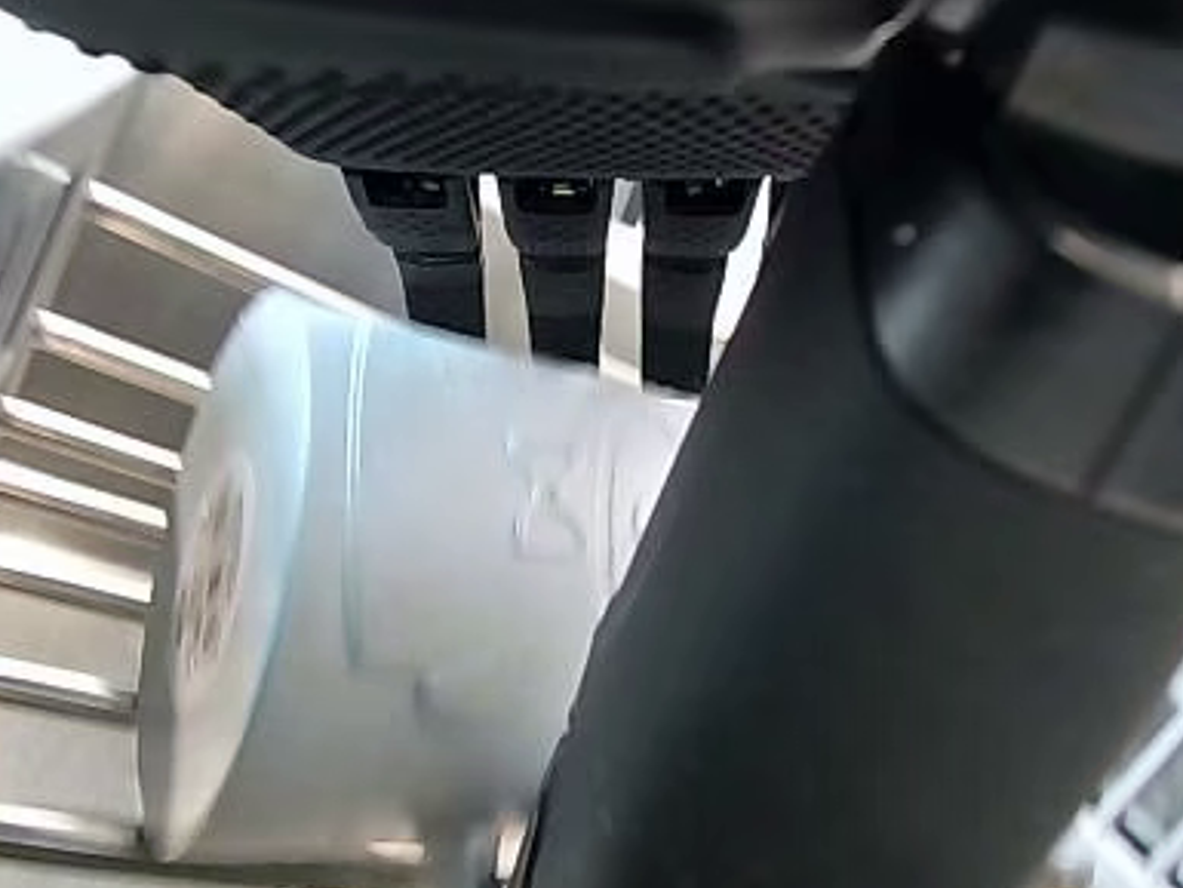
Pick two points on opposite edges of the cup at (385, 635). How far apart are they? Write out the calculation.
True span ≈ 5.5 cm
Edge pixels: (329, 855), (461, 343)
Span in pixels = √((461 − 329)² + (855 − 343)²) = 529 px
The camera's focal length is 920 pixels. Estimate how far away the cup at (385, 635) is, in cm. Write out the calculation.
Depth = focal length × true span / span in pixels = 920 × 5.5 / 529 = 9.6 cm
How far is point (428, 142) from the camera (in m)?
0.077
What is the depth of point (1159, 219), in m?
0.047
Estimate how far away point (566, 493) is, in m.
0.098
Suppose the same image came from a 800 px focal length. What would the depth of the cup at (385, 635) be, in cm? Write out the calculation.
Depth = focal length × true span / span in pixels = 800 × 5.5 / 529 = 8.3 cm
